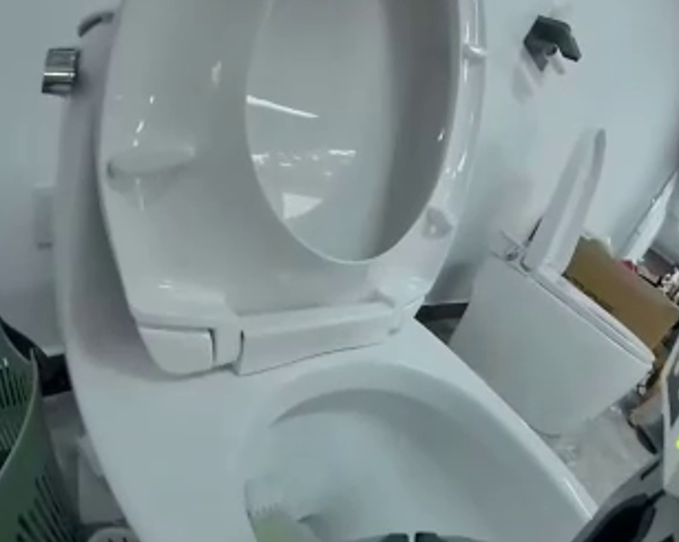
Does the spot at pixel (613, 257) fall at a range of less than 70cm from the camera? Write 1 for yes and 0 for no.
0
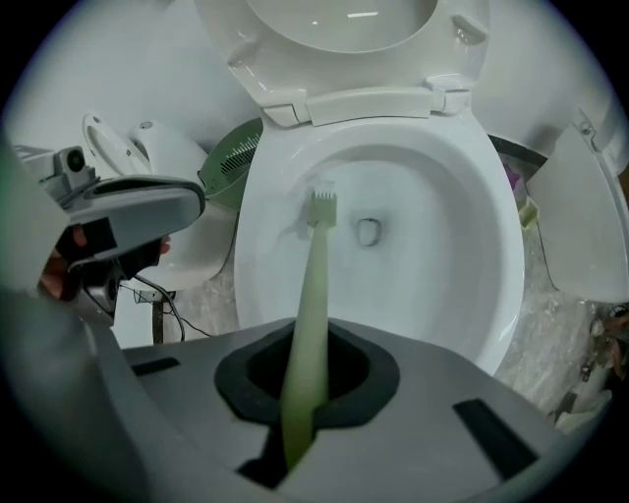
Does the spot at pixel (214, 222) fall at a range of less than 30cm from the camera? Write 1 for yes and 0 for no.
0
